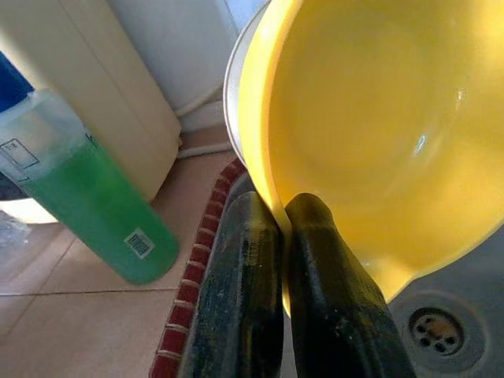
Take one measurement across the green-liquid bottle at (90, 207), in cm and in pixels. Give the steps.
Actual span ≈ 17.2 cm
Edges: (6, 103), (151, 282)
Span in pixels = √((151 - 6)² + (282 - 103)²) = 230 px
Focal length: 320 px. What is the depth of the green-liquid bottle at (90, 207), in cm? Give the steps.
Depth = focal length × actual span / span in pixels = 320 × 17.2 / 230 = 23.9 cm
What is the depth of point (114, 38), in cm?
33.4
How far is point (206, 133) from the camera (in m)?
0.45
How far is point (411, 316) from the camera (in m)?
0.34
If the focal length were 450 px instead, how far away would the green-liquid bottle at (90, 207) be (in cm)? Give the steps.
Depth = focal length × actual span / span in pixels = 450 × 17.2 / 230 = 33.7 cm
